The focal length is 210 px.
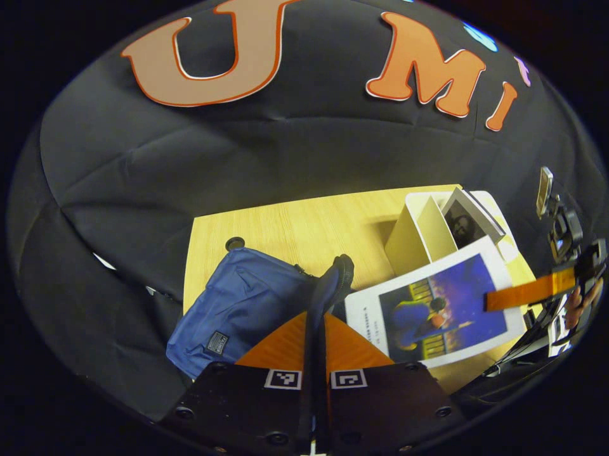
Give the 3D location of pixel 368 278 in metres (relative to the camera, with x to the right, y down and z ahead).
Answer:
(0.161, 0.146, 0.480)

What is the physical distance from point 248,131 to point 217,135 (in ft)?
0.233

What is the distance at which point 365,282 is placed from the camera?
1.552ft

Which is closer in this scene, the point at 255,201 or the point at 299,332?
the point at 299,332

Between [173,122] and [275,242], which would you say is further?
[275,242]

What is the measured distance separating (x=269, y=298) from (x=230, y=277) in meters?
0.087

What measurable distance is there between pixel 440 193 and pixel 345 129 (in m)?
0.297

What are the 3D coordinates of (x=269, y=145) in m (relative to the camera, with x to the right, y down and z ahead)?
(-0.082, -0.220, 0.435)

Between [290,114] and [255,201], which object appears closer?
[290,114]

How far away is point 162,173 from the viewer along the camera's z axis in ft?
1.338

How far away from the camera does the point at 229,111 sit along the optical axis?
330mm

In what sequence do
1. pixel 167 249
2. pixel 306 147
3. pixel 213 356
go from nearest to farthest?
pixel 213 356 → pixel 306 147 → pixel 167 249

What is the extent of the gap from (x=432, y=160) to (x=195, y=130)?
0.707m

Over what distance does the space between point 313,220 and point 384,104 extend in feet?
1.368

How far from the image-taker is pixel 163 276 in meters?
0.656

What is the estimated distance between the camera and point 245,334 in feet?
0.966

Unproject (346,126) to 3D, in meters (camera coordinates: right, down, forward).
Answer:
(0.096, -0.273, 0.416)

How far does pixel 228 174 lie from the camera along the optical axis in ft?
1.599

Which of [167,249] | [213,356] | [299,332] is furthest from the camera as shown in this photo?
[167,249]

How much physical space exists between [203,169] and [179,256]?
1.331 ft

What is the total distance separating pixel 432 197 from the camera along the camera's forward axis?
0.420 meters

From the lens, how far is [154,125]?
29.3 cm

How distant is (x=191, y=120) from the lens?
322mm
